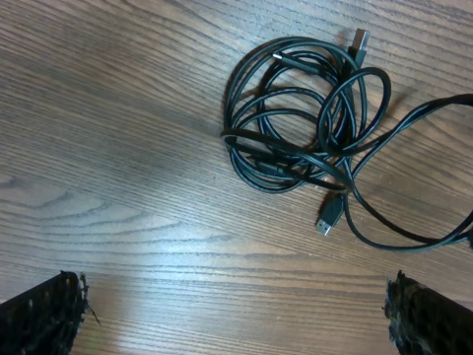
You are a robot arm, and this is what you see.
Q1. Left or right: which way must the jaws travel to line up with the small plug at (334, 205)? Reply in plain English.
A1. The answer is right.

Q2. Find the depth of the small plug at (334, 205). Reply in plain English.
A2. It's 0.293 metres away.

